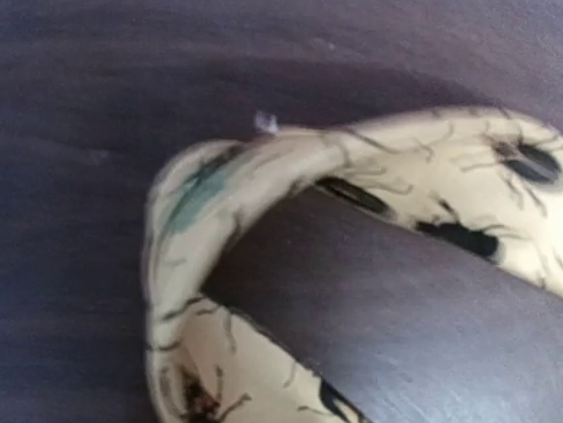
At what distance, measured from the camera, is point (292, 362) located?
0.099 m

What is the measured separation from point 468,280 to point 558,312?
33 mm

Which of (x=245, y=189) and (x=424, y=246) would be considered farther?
(x=424, y=246)

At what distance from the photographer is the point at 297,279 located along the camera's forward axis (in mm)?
101

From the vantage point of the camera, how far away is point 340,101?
0.338 feet

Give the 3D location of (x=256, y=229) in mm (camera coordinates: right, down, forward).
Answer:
(-6, 4, 100)

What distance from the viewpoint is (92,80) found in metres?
0.097

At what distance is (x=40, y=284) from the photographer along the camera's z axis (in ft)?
0.311

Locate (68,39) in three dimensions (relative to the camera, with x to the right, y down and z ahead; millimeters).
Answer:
(-51, -43, 97)

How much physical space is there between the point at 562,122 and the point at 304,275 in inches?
3.34

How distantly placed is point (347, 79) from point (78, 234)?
0.238 feet

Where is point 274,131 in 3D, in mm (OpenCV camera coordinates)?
(-1, -18, 101)

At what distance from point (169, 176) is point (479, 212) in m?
0.069

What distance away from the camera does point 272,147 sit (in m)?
0.084

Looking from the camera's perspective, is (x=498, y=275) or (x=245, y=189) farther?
(x=498, y=275)

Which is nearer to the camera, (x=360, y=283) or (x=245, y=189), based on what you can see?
(x=245, y=189)

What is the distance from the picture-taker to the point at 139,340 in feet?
0.317

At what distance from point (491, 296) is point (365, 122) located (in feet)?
0.177

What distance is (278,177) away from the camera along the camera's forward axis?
0.269ft

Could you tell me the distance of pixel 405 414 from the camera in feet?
0.337
